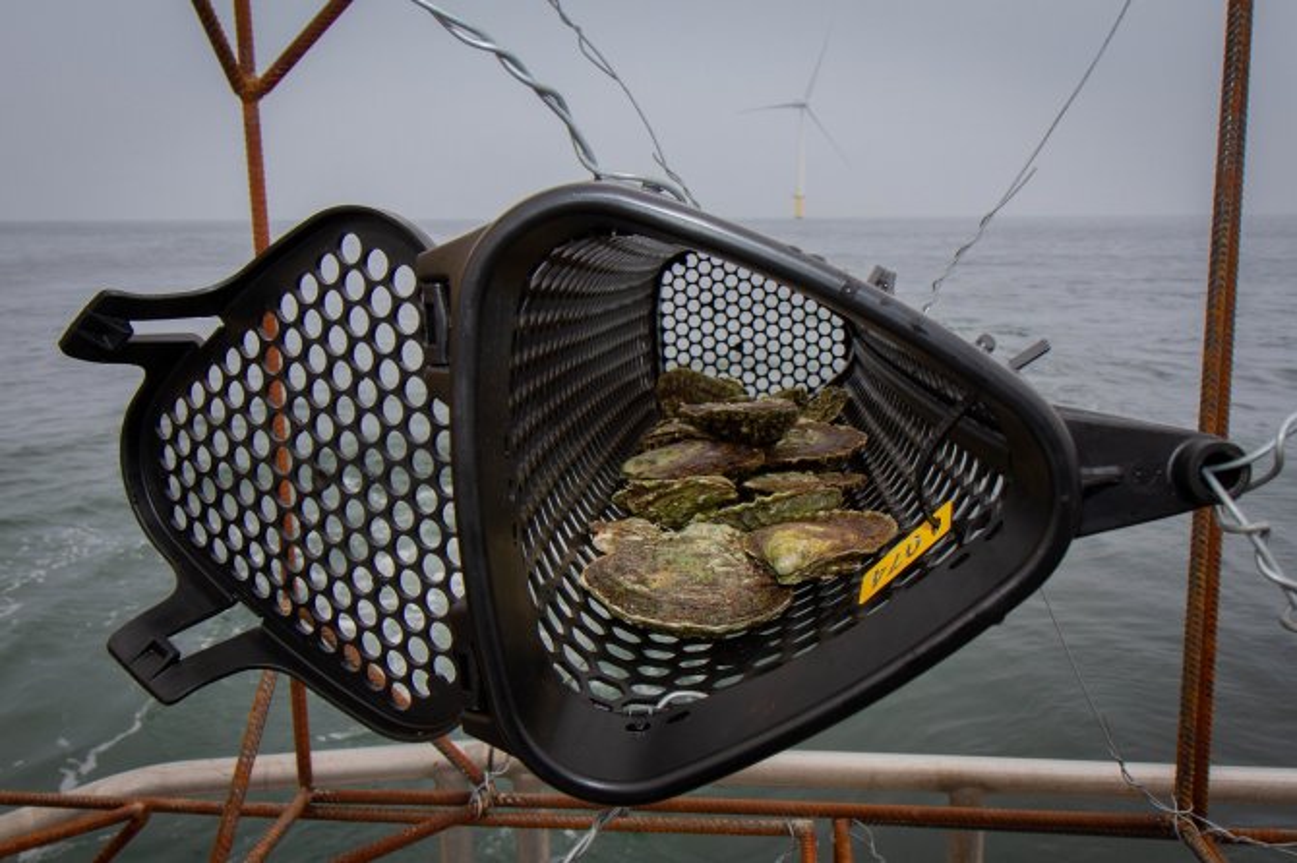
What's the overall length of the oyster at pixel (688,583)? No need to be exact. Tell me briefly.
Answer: I'd guess 12cm.
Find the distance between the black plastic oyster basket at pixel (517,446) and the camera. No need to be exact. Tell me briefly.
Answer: Estimated at 52cm.
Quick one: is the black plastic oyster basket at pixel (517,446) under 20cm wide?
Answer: No
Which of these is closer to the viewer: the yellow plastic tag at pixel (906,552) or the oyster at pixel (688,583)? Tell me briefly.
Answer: The yellow plastic tag, I think.
